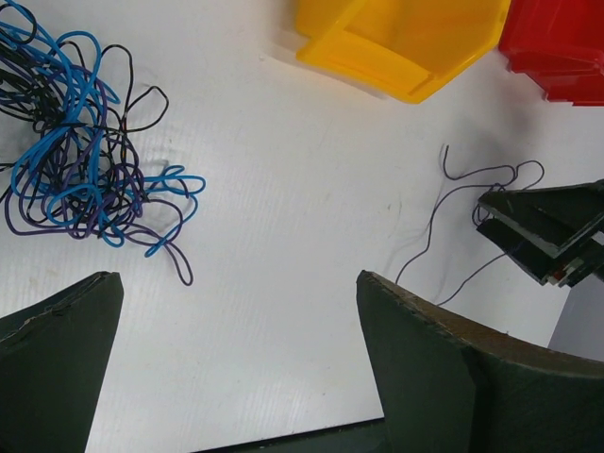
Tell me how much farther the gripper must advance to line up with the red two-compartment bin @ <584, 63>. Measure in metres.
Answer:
0.251 m.
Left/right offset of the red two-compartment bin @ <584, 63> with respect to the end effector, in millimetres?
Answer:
293 mm right.
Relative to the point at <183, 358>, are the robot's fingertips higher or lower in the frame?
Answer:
Higher.
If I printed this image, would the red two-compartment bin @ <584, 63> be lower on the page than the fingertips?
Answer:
No.
